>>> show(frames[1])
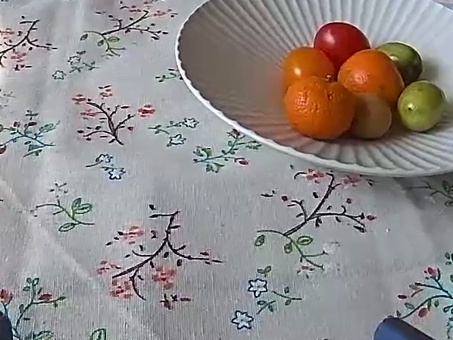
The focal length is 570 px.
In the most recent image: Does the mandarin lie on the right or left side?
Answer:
right
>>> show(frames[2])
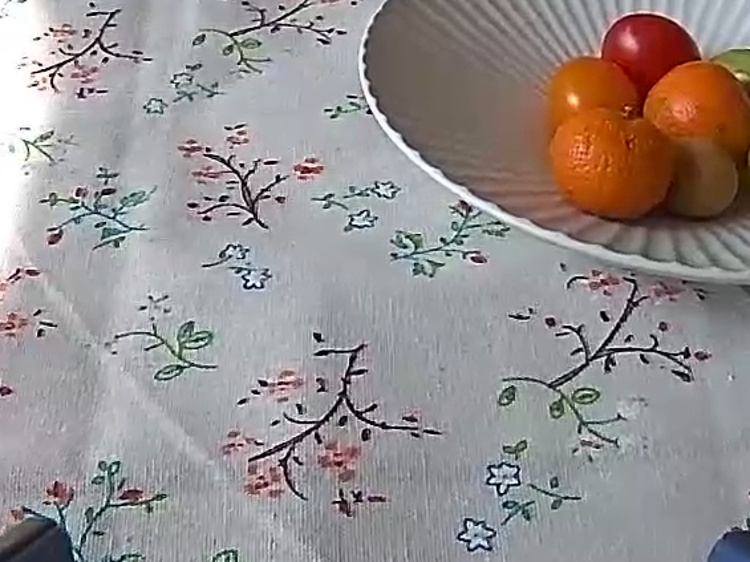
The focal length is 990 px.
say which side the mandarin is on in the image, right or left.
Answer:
right
